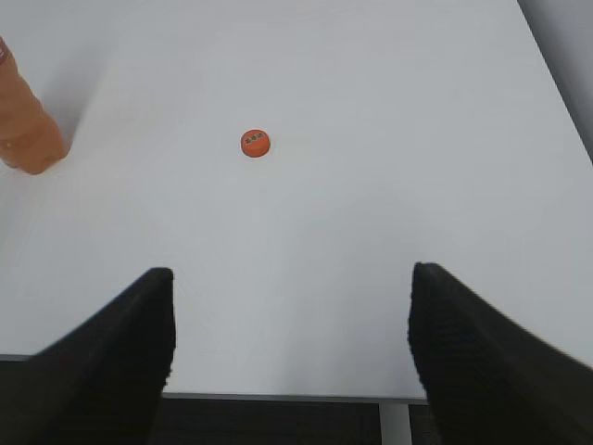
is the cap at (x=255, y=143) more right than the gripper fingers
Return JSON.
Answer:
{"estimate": false}
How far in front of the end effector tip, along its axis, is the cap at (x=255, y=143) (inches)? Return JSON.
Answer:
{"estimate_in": 13}
